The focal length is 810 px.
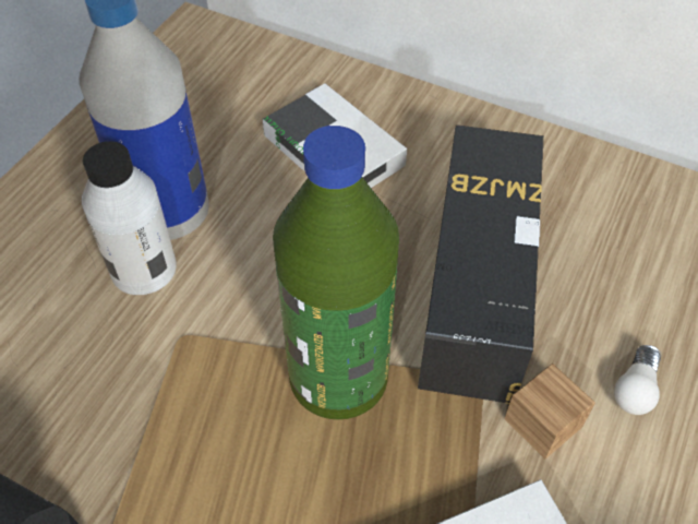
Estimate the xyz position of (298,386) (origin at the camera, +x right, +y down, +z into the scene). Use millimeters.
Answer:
(-33, 82, 531)

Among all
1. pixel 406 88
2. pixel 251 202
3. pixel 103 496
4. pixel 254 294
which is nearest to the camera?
pixel 103 496

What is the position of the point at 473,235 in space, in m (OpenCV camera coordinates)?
(0.084, -0.018, 0.544)

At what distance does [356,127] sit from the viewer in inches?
26.95

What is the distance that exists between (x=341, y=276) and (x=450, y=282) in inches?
4.93

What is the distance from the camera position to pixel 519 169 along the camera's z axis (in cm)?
58.1

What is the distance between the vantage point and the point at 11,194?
26.26 inches

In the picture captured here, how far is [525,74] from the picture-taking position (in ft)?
2.481

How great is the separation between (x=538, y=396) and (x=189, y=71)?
0.451 metres

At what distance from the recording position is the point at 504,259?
53.2 cm

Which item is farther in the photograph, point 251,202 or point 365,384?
point 251,202

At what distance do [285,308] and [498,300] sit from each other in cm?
14.0

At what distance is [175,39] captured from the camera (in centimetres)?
78.8

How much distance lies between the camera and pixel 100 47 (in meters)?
0.513

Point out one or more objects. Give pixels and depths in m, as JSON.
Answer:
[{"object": "block", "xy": [549, 411], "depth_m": 0.509}, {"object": "bottle", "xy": [144, 109], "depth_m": 0.532}, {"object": "bulb", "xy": [639, 382], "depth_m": 0.531}]

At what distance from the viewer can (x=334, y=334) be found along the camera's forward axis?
0.456 metres

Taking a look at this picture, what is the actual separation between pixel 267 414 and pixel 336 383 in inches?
2.72

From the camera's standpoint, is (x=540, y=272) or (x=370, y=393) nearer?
(x=370, y=393)
